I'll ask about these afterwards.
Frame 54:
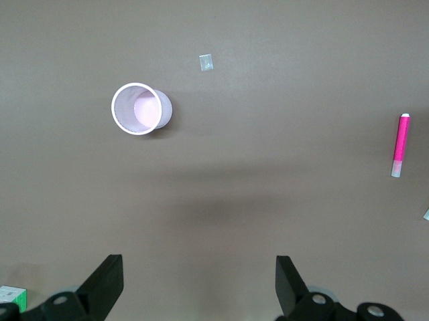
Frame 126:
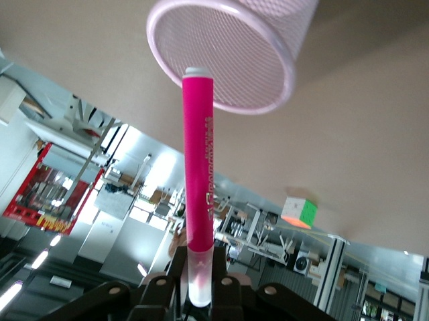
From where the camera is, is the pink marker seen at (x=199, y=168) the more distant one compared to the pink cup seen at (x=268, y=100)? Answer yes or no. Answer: No
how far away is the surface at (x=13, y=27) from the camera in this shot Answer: 42.7 centimetres
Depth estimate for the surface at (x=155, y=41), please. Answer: 14.7 centimetres
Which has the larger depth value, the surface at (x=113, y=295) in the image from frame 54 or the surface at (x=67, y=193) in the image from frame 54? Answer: The surface at (x=67, y=193) in the image from frame 54
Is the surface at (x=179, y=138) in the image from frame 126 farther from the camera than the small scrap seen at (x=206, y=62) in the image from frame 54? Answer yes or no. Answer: Yes
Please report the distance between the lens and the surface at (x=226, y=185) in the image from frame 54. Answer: 57.0 centimetres
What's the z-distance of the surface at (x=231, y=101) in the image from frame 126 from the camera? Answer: 18.5 centimetres
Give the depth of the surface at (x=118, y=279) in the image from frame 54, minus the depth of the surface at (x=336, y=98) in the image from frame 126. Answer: -13.9 centimetres
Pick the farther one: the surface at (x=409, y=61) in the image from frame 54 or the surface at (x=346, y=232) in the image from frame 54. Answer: The surface at (x=346, y=232) in the image from frame 54
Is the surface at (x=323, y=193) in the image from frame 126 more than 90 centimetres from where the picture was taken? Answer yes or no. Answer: No
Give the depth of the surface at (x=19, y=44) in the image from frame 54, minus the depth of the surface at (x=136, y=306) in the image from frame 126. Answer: 43.1 centimetres
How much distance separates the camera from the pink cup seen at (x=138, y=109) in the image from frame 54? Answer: 53.6 centimetres
